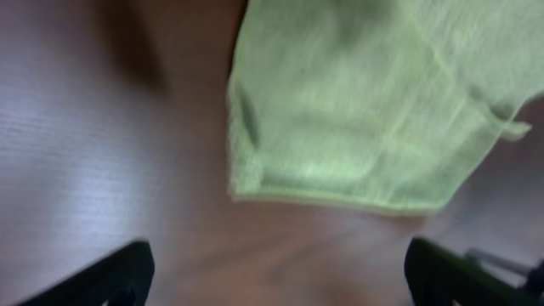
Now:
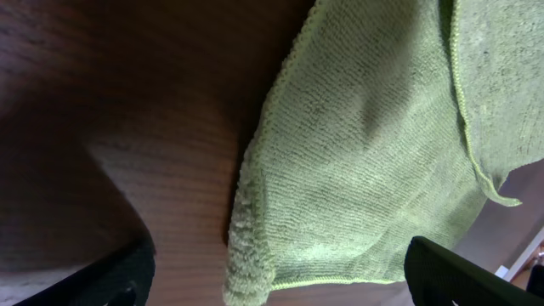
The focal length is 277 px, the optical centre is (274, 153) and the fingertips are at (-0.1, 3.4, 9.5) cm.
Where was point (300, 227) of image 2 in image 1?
[289, 143]
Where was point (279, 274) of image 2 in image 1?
[278, 182]
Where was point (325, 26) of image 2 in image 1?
out of view
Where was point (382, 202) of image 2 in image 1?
[366, 127]
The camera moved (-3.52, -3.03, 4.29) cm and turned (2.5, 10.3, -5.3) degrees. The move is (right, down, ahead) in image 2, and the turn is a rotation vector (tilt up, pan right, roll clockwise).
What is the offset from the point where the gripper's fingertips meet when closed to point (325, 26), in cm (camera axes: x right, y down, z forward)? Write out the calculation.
In image 1: out of view, so can't triangulate
Depth by eye ~ 9.4 cm
Right of the camera = (x - centre x) * depth / focal length = (325 - 274) * 9.4 / 277 = 1.7 cm
Down from the camera = (y - centre y) * depth / focal length = (26 - 153) * 9.4 / 277 = -4.3 cm
Offset = (right, down, depth) - fingertips = (1.7, -4.3, 9.4) - (-0.1, 3.4, 9.5) = (1.8, -7.7, -0.1) cm
Would the fingertips close on that exact spot? no
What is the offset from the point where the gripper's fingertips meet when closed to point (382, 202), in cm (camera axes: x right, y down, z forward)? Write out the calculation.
In image 1: (366, 127)
Lens distortion: small
Without the rotation = (366, 127) rotated by (-2.5, -10.3, 5.3) degrees = (315, 146)
Disparity in x = 315 - 382 = -67 px
Pixels from centre = 315 - 274 = 41 px
Depth = (focal length * move right - pixels from centre * move ahead) / disparity = (277 * (-3.52) - 41 * 4.29) / (-67) = (-975.04 - 175.89) / (-67) = -1150.93 / (-67) = 17.2 cm
Right of the camera = (x - centre x) * depth / focal length = (382 - 274) * 17.2 / 277 = 6.7 cm
Down from the camera = (y - centre y) * depth / focal length = (202 - 153) * 17.2 / 277 = 3.0 cm
Offset = (right, down, depth) - fingertips = (6.7, 3.0, 17.2) - (-0.1, 3.4, 9.5) = (6.8, -0.4, 7.7) cm
Would the fingertips close on that exact spot? no
